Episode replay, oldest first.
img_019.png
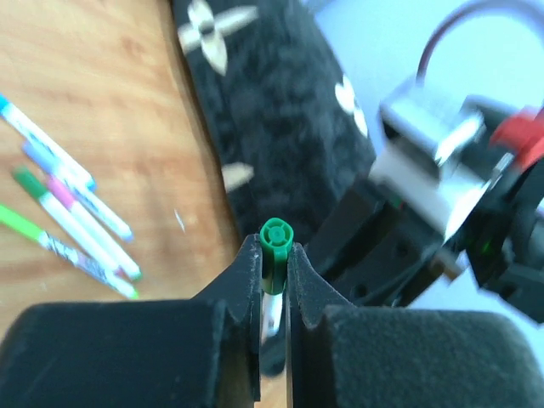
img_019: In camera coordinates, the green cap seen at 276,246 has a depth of 12.7 cm.
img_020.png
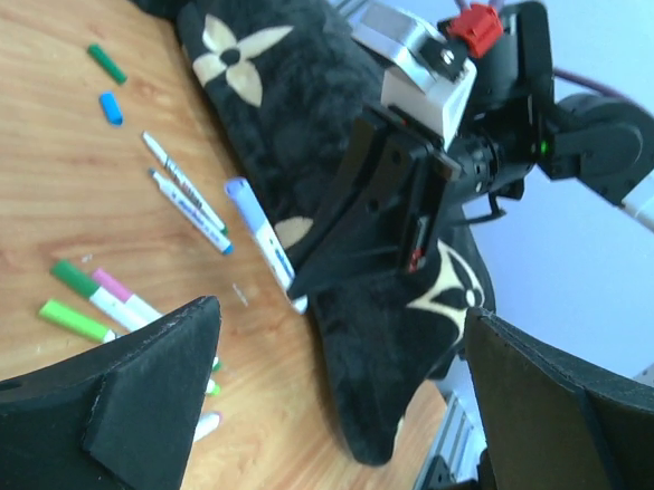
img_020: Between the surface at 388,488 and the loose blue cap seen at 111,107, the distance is 49.4 cm.
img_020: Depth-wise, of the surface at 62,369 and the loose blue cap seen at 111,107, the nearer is the surface at 62,369.
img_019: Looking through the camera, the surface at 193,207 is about 44.7 cm away.
